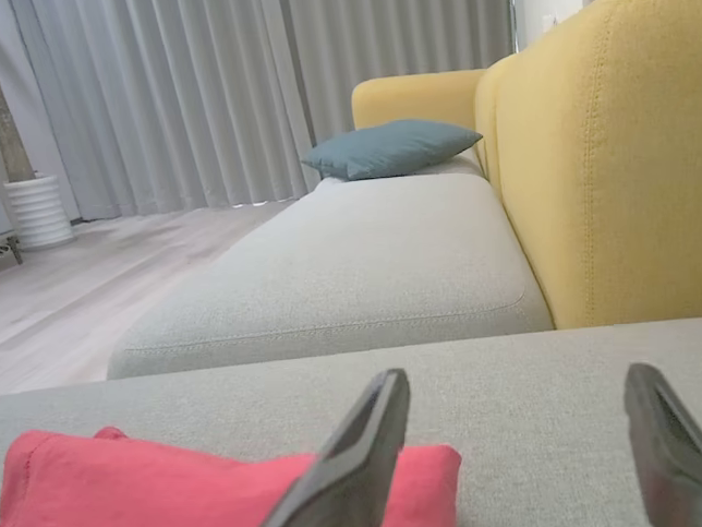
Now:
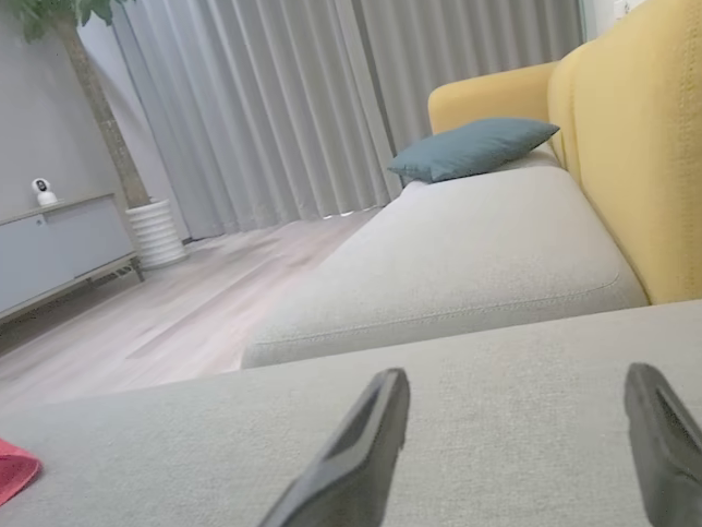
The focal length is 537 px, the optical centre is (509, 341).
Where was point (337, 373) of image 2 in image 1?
[203, 391]
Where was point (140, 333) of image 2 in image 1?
[9, 322]
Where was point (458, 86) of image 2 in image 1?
[383, 83]
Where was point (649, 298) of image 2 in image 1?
[553, 320]
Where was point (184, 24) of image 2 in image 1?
out of view
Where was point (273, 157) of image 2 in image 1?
[179, 138]
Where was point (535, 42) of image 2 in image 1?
[466, 45]
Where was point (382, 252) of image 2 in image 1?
[279, 254]
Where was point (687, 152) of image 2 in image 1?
[590, 178]
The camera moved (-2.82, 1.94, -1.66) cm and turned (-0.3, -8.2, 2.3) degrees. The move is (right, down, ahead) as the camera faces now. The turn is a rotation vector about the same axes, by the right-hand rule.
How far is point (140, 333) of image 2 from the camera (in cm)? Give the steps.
In image 1: (9, 322)
Lens distortion: too large to triangulate
Depth ~ 201.9 cm
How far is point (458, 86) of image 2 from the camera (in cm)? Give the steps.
In image 1: (383, 83)
Lens distortion: small
With the camera's turn undone = (383, 83) rotated by (0.3, 8.2, -2.3) degrees = (452, 89)
Parallax in x = 452 - 458 = -6 px, too small to triangulate
Depth ~ 283.7 cm
